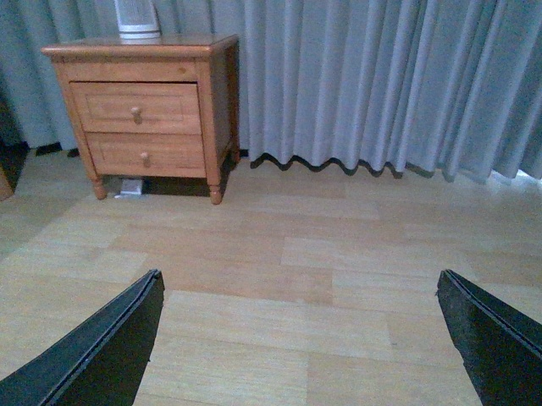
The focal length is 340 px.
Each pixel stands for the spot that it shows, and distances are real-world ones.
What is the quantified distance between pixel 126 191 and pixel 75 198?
0.18 metres

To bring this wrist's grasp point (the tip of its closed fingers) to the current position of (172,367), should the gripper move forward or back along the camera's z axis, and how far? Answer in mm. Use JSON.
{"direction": "forward", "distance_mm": 544}

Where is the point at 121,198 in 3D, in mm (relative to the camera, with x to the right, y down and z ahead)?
(-526, -31, 1181)

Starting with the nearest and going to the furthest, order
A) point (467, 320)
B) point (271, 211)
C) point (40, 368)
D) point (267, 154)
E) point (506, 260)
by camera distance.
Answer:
1. point (40, 368)
2. point (467, 320)
3. point (506, 260)
4. point (271, 211)
5. point (267, 154)

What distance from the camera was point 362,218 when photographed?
3.535 feet

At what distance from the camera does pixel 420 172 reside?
4.352 ft

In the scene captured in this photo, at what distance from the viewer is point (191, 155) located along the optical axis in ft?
3.34

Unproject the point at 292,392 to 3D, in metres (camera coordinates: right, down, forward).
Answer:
(0.038, 0.334, 0.603)

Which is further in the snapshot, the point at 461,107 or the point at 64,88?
the point at 461,107

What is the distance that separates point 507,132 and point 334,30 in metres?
0.68

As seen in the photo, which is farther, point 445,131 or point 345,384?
point 445,131

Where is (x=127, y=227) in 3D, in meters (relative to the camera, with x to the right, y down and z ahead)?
(-0.445, 0.065, 1.040)

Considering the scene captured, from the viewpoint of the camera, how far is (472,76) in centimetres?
106.0

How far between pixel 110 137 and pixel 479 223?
1.17 metres

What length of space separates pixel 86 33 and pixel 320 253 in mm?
1071

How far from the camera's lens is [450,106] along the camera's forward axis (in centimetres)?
111.2

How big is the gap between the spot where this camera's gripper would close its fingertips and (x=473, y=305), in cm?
4.6

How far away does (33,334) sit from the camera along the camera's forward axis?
0.70 meters

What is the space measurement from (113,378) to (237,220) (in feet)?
3.28

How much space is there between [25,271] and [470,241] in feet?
4.02

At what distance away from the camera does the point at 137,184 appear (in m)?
1.19

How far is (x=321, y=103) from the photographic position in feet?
3.81

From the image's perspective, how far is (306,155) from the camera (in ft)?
4.30

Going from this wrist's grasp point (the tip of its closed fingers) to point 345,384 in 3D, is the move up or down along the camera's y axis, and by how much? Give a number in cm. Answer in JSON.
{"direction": "down", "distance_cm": 30.3}

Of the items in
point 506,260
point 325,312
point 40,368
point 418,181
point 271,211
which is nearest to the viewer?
point 40,368

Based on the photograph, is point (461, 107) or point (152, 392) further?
point (461, 107)

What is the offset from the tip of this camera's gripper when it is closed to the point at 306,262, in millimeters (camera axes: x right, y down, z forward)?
(86, 127, 807)
